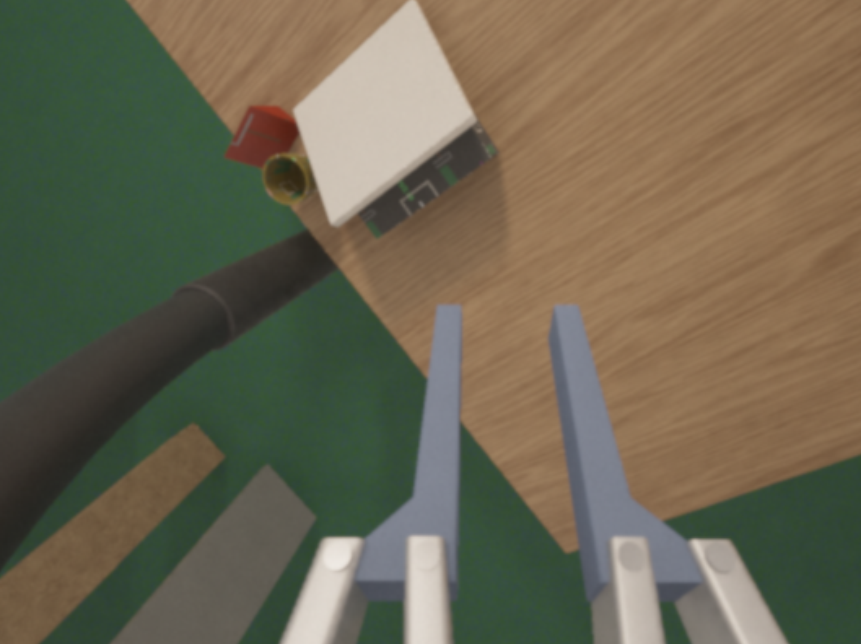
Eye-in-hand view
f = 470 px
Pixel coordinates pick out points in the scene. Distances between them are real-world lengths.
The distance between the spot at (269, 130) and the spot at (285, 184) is 5.3 cm.
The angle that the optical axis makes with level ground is 60°.
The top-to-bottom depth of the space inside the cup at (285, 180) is 4.6 cm.
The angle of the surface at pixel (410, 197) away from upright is 90°.
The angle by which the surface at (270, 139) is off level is 55°.
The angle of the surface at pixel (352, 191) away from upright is 57°.
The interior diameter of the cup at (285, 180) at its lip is 4.4 cm.
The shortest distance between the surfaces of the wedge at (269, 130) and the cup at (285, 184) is 1.6 cm.
